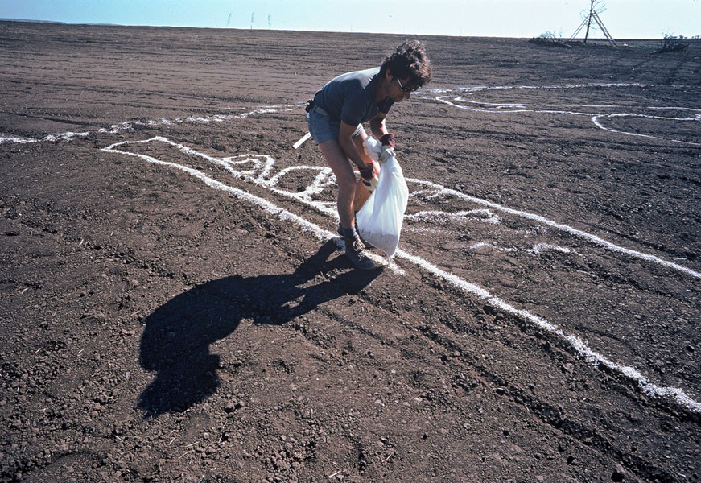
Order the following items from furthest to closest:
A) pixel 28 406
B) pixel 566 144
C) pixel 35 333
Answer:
pixel 566 144 → pixel 35 333 → pixel 28 406

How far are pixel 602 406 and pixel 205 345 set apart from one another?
2596 mm

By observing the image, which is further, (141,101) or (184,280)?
(141,101)

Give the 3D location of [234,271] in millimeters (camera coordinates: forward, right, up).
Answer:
(3746, -1021, -266)

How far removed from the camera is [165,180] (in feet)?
17.4

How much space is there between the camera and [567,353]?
300 centimetres

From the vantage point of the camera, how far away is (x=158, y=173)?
18.0 ft

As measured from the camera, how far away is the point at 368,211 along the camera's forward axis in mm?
3717

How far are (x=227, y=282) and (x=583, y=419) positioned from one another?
9.00 feet

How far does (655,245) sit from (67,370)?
5171mm

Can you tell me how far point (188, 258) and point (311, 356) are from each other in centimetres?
167

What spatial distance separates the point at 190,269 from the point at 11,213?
236cm

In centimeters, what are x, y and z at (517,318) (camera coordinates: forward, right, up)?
(329, 130, -60)

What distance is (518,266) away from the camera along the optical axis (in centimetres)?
392

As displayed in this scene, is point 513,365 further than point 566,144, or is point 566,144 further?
point 566,144

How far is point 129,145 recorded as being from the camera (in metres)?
6.57

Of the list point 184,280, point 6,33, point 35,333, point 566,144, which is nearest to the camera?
point 35,333

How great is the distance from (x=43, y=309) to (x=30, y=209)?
6.51 ft

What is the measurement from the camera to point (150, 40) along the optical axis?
21969 mm

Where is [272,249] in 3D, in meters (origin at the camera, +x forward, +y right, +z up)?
(4.08, -0.75, -0.07)

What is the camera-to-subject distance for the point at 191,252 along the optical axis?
13.0 ft

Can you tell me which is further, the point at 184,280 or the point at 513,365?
the point at 184,280

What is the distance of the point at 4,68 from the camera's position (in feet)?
44.8
